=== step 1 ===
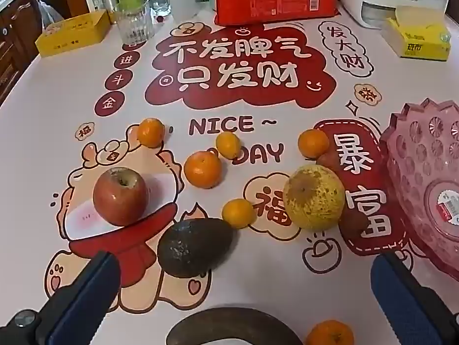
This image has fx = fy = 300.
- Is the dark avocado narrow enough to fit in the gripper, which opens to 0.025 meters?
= No
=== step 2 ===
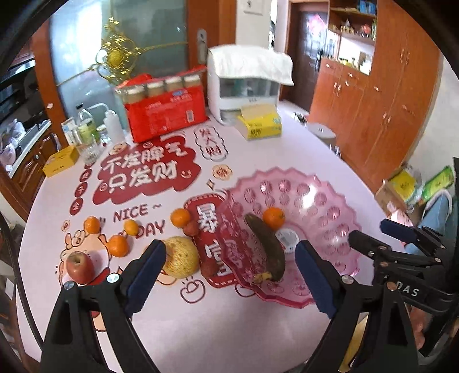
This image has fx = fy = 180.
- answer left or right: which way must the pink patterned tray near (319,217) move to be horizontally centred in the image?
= left
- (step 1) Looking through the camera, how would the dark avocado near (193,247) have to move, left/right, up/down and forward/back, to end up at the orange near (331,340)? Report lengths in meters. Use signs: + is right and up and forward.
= (0.123, -0.076, -0.049)
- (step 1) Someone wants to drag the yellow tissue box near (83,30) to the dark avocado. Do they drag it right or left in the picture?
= right
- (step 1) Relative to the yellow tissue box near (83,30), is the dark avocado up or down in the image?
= down
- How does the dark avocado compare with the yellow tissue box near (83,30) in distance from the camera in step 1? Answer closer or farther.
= closer
